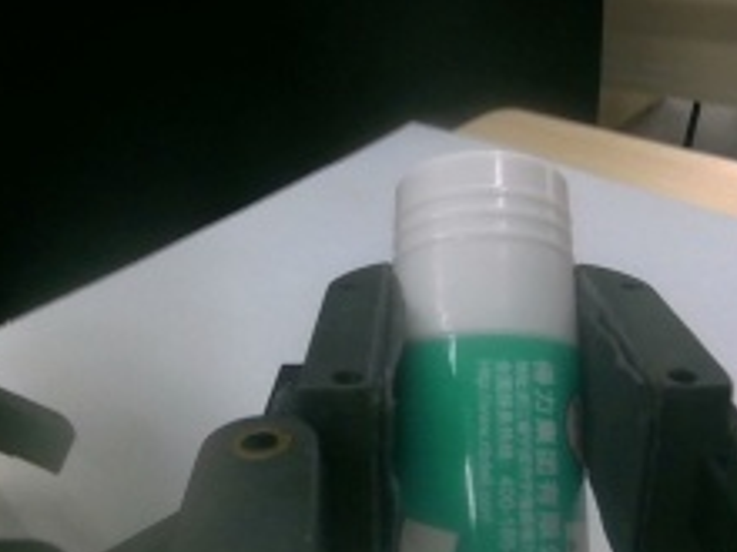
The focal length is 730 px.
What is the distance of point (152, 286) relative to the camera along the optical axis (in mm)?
468

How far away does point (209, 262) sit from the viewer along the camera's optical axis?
0.477 m

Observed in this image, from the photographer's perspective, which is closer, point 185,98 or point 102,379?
point 102,379

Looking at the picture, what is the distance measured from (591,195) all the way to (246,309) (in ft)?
0.727

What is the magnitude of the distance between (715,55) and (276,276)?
1.385 metres

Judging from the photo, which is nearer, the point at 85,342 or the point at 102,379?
the point at 102,379

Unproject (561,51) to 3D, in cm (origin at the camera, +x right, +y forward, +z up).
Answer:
(33.8, 125.4, 39.2)

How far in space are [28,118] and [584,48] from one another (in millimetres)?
926

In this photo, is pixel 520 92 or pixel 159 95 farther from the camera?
pixel 520 92

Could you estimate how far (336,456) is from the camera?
7.5 cm

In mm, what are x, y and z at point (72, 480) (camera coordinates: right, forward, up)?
(-131, 333, -91)

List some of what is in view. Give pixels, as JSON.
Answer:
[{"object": "green-and-white glue stick", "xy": [480, 383]}]

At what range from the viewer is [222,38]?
0.900 m

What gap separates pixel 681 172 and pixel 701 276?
0.523 feet

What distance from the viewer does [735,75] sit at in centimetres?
147.3

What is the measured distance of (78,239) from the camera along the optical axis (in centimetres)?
88.5

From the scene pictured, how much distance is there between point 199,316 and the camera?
42.5 cm

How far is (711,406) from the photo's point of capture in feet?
0.230
